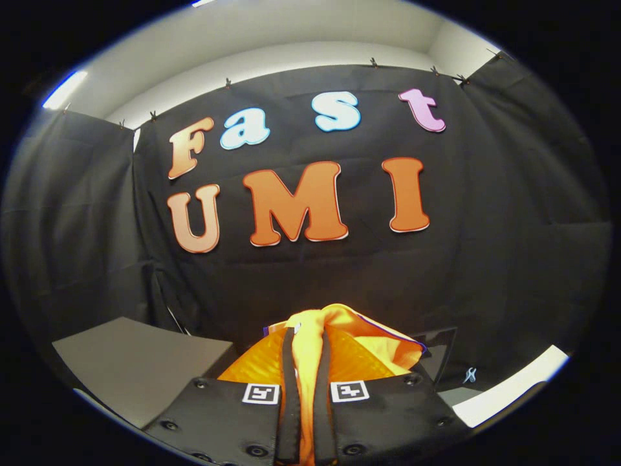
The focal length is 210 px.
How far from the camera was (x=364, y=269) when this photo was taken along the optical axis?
0.749 metres

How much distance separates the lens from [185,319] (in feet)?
2.823

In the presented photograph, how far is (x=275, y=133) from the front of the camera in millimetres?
764

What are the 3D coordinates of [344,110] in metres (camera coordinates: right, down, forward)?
(0.146, -0.594, 0.725)

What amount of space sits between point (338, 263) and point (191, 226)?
0.658 meters

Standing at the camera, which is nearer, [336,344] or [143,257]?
[336,344]

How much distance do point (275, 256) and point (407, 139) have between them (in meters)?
0.763

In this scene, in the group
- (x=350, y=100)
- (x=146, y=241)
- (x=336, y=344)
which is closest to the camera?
(x=336, y=344)

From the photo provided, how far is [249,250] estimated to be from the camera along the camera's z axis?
79.4cm

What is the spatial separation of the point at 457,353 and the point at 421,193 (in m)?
0.934

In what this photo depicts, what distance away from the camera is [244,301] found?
81.5 cm

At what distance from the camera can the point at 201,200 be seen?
2.639 ft

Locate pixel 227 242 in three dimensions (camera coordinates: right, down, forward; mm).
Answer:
(-339, 43, 803)

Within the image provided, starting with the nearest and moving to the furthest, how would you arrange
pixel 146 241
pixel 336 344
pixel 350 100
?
pixel 336 344 → pixel 350 100 → pixel 146 241

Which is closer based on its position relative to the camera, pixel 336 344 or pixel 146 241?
pixel 336 344

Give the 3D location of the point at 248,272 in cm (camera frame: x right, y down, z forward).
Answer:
(-25.2, 18.4, 80.2)

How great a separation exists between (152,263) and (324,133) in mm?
1078

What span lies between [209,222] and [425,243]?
87.3 cm

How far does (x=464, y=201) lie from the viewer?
0.679 m

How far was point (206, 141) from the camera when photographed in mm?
800

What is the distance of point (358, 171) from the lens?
0.735 meters

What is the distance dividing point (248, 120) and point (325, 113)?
13.52 inches
